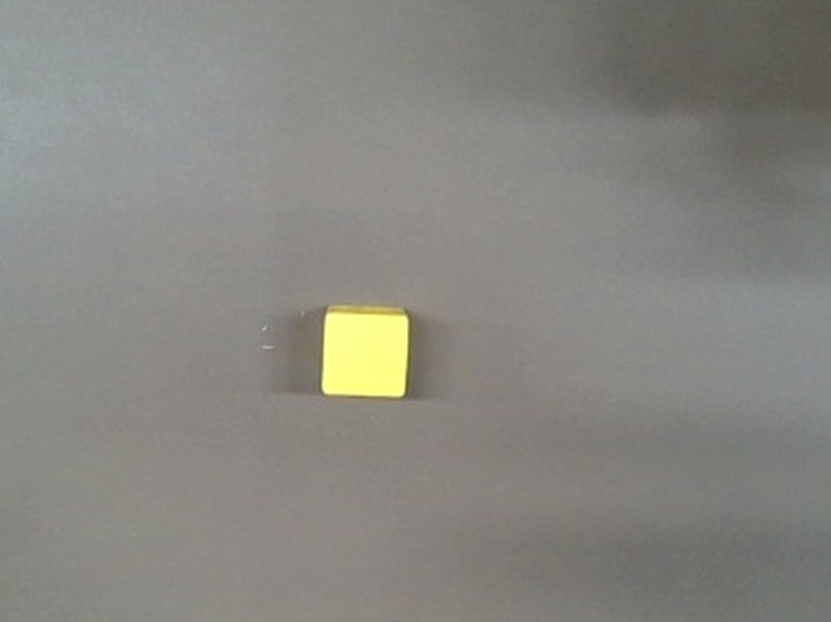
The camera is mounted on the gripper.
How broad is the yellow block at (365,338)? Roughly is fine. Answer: 5 cm
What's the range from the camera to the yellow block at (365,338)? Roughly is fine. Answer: 51 cm
